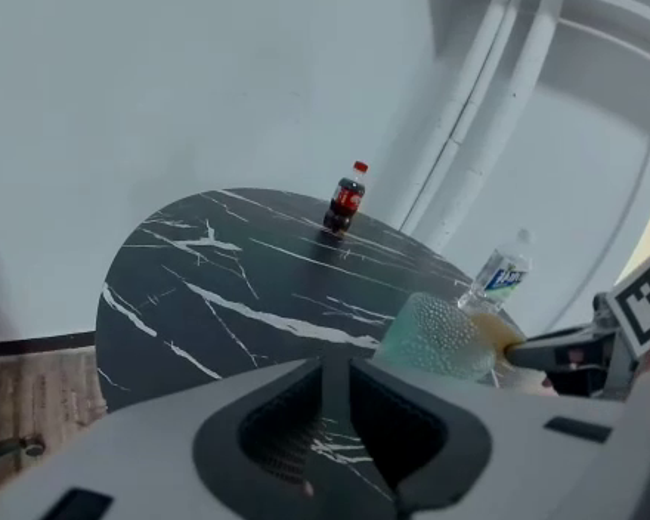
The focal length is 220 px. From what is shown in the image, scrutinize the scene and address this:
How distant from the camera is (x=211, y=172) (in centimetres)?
60.6

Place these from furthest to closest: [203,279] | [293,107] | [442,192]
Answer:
[442,192], [293,107], [203,279]

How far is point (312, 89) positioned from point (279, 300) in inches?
28.09

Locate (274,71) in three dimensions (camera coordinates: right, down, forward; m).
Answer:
(-0.151, -0.547, 0.521)

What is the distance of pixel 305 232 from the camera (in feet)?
1.42

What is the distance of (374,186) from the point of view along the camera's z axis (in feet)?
3.19

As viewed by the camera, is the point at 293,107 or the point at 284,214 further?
the point at 293,107

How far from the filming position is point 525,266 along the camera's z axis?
0.31 m

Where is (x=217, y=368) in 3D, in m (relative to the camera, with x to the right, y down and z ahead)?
(-0.083, 0.085, 0.155)

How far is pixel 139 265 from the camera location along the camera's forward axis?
202 mm

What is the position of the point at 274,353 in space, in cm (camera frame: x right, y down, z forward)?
(-4.5, 8.4, 18.8)

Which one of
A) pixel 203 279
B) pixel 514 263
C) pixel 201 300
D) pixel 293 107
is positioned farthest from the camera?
pixel 293 107

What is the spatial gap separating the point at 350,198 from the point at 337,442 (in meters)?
0.41

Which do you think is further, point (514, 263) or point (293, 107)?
point (293, 107)

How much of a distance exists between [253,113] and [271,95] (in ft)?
0.25

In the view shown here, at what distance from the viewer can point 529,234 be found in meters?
0.30

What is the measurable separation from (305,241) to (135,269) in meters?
0.27

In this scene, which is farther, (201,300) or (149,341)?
(201,300)

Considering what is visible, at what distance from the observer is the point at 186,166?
1.804 ft

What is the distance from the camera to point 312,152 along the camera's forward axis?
77.6 centimetres

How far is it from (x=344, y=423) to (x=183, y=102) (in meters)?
0.71

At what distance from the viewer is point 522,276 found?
1.027 feet

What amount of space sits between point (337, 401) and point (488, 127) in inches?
34.83
